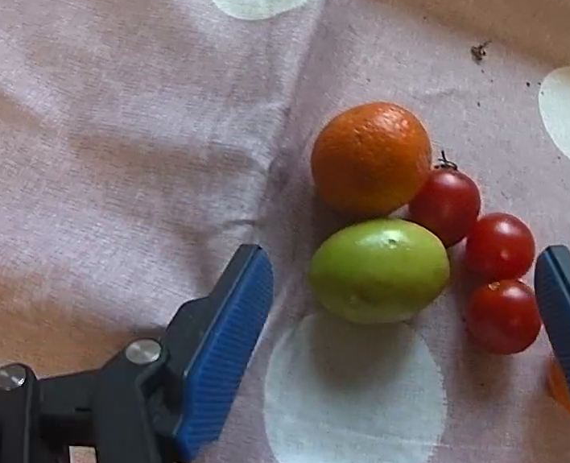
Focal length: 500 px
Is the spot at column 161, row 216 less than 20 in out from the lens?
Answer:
yes
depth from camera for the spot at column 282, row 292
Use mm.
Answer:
170
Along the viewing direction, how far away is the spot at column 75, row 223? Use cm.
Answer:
15.5
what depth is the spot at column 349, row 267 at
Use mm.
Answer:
149
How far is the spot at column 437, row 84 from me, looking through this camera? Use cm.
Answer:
21.4
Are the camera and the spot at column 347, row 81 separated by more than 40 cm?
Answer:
no
